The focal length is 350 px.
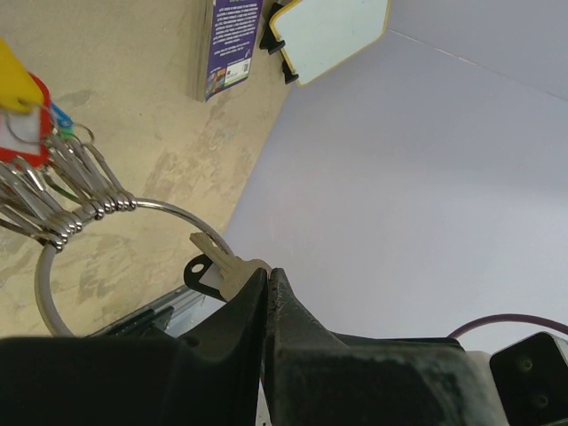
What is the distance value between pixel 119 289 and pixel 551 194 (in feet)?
2.85

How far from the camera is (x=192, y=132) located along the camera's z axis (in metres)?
0.50

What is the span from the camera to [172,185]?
1.703 feet

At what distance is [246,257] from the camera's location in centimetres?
89.4

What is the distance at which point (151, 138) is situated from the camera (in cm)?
41.7

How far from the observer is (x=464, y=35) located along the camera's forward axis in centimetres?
66.8

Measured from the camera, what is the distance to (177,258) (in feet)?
2.21

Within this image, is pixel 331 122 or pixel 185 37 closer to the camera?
pixel 185 37

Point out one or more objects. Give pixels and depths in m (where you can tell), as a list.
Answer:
- lone key [224, 273]
- keyring [173, 207]
- whiteboard [333, 31]: 0.606 m

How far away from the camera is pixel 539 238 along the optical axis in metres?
0.75

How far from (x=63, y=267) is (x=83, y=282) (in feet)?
0.18

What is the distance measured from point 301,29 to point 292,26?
0.086 ft

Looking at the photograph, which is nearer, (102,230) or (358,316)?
(102,230)

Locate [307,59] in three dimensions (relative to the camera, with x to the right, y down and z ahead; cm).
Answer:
(3.6, -29.9, 65.4)

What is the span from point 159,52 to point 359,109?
544mm

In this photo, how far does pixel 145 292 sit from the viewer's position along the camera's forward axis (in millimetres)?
609

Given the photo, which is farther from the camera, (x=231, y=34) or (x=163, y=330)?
(x=163, y=330)

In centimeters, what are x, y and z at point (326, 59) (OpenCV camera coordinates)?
(7.7, -31.8, 70.0)
